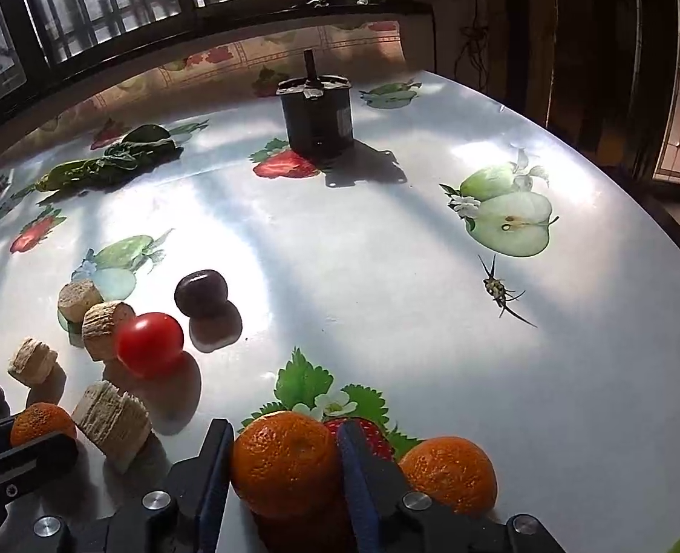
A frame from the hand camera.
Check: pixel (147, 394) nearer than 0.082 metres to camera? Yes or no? no
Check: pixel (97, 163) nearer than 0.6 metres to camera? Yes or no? yes
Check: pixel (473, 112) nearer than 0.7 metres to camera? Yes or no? yes
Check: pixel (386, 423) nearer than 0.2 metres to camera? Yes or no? yes
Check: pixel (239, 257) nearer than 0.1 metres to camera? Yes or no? no
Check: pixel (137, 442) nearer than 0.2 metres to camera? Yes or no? yes
